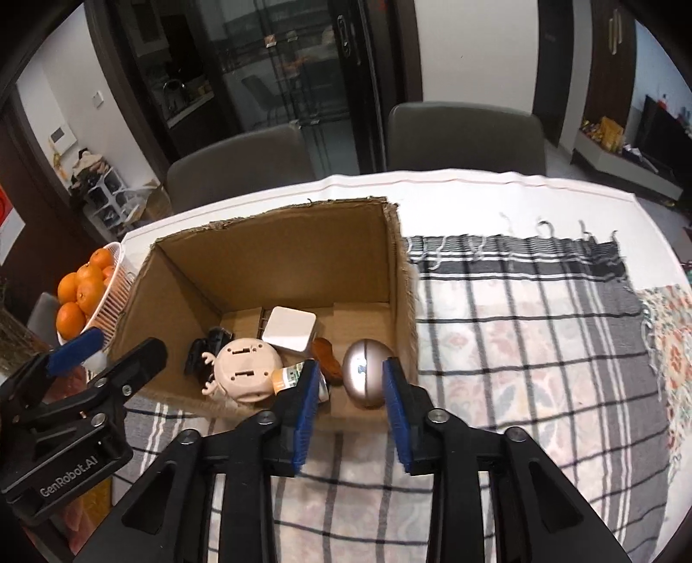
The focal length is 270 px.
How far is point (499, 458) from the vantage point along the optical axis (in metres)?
0.060

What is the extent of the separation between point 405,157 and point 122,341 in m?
0.539

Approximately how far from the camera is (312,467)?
8.79 inches

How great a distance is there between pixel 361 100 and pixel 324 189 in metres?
0.975

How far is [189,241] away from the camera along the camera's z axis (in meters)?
0.214

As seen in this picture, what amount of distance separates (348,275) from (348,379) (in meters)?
0.099

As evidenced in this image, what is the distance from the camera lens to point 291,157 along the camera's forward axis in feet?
1.511

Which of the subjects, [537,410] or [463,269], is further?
[463,269]

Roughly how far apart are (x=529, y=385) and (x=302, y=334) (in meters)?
0.251

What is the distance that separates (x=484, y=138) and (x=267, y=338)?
548 mm

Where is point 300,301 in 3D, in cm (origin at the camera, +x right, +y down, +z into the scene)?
(-5.6, 0.4, 30.0)

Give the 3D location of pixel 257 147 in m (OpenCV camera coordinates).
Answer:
(-0.187, -0.304, 0.453)

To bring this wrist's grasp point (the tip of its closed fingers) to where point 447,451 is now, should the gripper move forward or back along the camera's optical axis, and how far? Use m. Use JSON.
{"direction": "back", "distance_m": 0.069}

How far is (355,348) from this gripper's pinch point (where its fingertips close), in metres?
0.117

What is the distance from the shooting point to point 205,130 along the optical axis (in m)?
1.538

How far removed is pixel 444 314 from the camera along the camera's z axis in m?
0.291

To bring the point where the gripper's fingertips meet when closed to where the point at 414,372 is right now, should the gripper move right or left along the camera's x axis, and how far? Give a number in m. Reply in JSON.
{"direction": "right", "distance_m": 0.029}

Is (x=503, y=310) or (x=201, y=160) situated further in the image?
(x=201, y=160)

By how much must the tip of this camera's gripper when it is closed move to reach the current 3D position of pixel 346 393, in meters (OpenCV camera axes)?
(-0.004, 0.056, 0.122)

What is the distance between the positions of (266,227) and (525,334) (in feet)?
0.965

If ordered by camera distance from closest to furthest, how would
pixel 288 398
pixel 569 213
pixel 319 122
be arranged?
pixel 288 398
pixel 569 213
pixel 319 122

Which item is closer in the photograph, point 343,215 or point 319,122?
point 343,215

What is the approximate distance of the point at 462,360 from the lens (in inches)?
10.20

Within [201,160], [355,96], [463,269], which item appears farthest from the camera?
[355,96]

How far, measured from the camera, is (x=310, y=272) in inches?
10.14

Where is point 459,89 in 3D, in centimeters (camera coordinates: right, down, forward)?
(50.1, -94.9, 86.1)

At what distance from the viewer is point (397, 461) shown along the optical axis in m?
0.216
